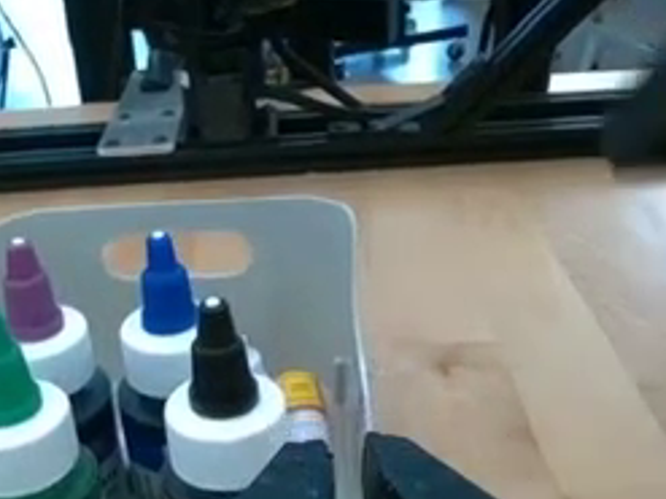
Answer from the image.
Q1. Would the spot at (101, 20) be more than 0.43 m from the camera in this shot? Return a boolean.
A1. true

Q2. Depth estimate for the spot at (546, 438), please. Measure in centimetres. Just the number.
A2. 32.8

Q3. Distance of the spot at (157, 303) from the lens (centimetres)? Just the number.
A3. 21.1

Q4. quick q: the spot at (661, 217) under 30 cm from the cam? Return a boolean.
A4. false

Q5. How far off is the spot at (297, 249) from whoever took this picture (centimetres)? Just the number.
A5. 33.3

